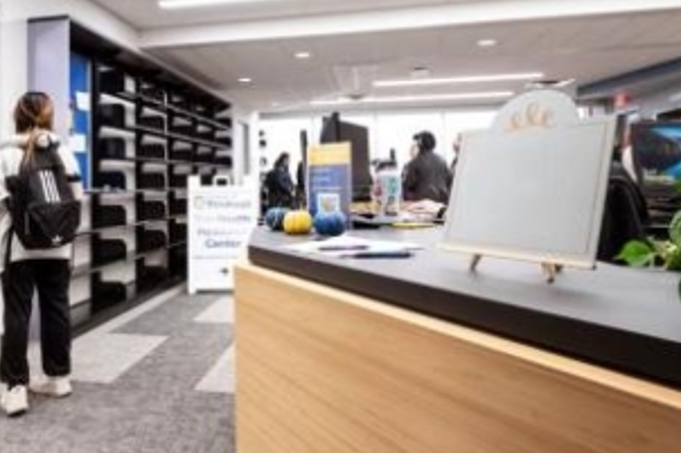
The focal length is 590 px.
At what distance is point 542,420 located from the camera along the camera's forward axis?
2.54ft

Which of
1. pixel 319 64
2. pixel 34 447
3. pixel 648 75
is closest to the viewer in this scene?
pixel 34 447

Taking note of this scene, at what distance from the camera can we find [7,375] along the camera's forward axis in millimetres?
2720

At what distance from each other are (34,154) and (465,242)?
7.72 feet

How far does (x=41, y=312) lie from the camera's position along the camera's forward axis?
2.93m

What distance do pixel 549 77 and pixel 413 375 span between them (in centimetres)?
1049

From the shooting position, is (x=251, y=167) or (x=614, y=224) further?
(x=251, y=167)

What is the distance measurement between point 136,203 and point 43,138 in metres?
3.09

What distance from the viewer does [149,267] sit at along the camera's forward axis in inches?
236

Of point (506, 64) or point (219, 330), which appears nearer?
point (219, 330)

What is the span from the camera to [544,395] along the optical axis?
769 millimetres

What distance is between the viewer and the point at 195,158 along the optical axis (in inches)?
304

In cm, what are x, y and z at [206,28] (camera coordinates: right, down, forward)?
(-154, -228, 634)

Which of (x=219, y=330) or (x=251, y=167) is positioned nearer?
(x=219, y=330)

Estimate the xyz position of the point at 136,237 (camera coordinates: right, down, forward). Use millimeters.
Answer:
(-2073, 107, 5697)

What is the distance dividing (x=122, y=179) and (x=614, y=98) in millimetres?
9164

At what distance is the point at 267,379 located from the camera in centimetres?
151

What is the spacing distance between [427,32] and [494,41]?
3.71ft

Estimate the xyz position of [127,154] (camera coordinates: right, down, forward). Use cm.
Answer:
(-207, -70, 536)

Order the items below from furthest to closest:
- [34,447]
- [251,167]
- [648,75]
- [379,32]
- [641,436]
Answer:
[251,167] > [648,75] > [379,32] > [34,447] > [641,436]

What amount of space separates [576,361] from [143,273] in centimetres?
555

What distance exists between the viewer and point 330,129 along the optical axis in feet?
11.5

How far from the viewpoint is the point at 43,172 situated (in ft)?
8.80
